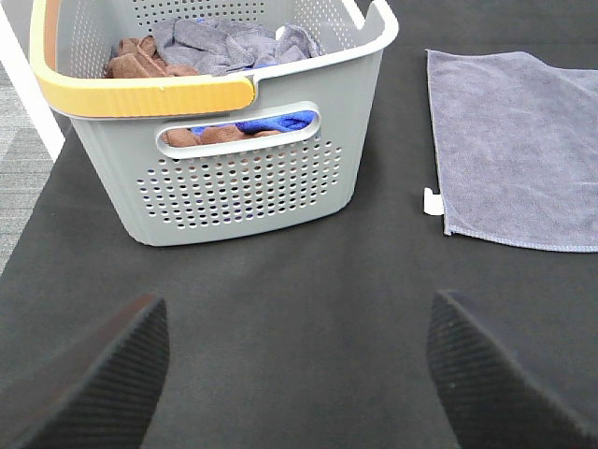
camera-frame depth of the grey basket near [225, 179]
37.5 centimetres.
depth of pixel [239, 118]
32.4 centimetres.
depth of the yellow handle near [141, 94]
29.3 centimetres.
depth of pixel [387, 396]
35.3 centimetres.
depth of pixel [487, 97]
60.9 centimetres.
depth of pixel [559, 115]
58.4 centimetres.
